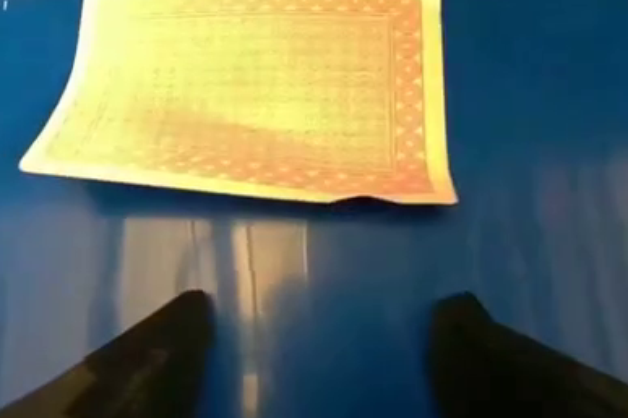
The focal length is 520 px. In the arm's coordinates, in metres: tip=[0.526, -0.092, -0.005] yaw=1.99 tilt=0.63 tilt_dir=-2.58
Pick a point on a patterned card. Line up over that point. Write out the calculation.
Patterned card: at (257, 88)
Spot straight below the gripper: (316, 315)
Error right in the picture ≈ -0.012 m
Error up in the picture ≈ 0.051 m
Picture right, in the arm's axes = (cos(yaw), sin(yaw)) = (cos(1.99), sin(1.99)) = (-0.407, 0.913)
Picture up, in the arm's axes = (-sin(yaw), cos(yaw)) = (-0.913, -0.407)
Move = error right * picture right + error up * picture up = -0.012 * (-0.407, 0.913) + 0.051 * (-0.913, -0.407) = (-0.042, -0.032) m
Target = tip + move = (0.526, -0.092) + (-0.042, -0.032) = (0.484, -0.124) m
Distance to move = sqrt((-0.042)^2 + (-0.032)^2) = 0.053 m
Already lined up (within 0.02 m)? 0.053 >= 0.02, so no
